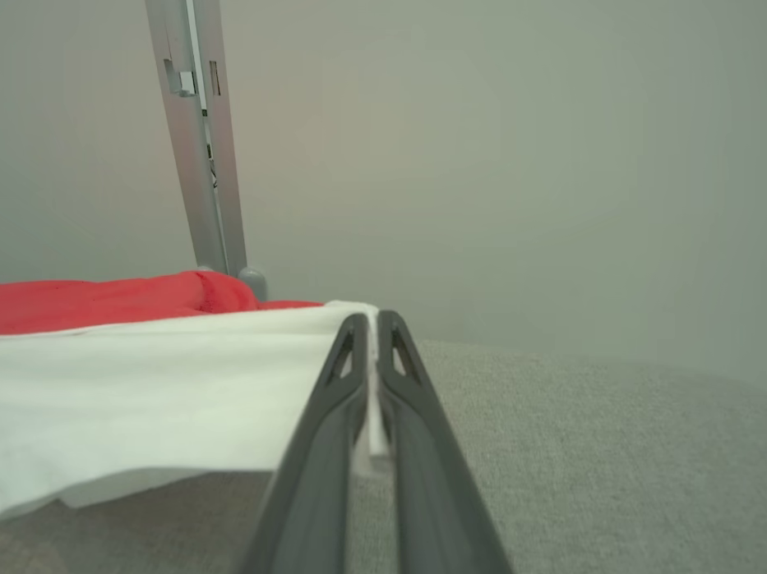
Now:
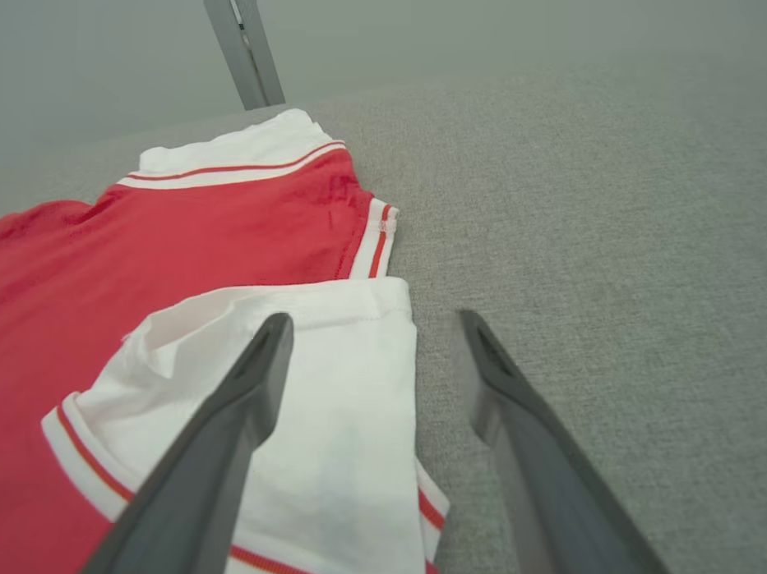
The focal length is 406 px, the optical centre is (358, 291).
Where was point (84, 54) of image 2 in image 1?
[7, 147]
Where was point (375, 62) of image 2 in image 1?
[359, 243]
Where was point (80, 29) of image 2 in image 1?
[8, 119]
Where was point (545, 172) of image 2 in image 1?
out of view
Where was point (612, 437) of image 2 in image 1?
out of view
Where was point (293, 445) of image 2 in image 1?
out of view
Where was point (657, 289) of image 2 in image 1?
out of view
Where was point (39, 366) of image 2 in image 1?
out of view
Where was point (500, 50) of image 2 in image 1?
[504, 266]
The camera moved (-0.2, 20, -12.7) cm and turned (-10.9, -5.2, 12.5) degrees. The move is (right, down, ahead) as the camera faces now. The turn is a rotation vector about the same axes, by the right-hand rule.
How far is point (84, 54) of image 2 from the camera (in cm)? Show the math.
Same point in image 1: (7, 147)
Lens distortion: too large to triangulate
Depth ≈ 64.0 cm
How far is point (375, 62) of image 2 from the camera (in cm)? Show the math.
Same point in image 1: (359, 243)
Lens distortion: small
Without the rotation = (359, 243) rotated by (10.9, 5.2, -12.5) degrees = (377, 159)
Shift in y = 159 - 62 = 97 px
Pixels from centre = 159 - 291 = -132 px
Depth = (focal length × move down - pixels from centre × move ahead) / shift = (406 × 20 - (-132) × (-12.7)) / 97 = (8120 - 1676.4) / 97 = 6443.6 / 97 = 66.4 cm
